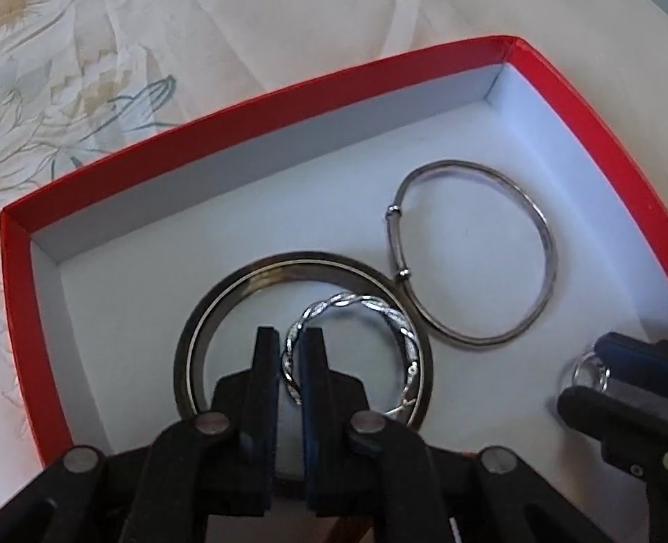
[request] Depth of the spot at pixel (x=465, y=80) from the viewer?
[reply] 157 mm
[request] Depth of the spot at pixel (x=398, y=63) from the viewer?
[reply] 134 mm
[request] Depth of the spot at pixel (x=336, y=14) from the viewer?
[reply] 185 mm
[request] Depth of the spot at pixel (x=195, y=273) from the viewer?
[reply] 133 mm
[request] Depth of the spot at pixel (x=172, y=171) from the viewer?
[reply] 122 mm
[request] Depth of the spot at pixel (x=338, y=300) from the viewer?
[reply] 133 mm
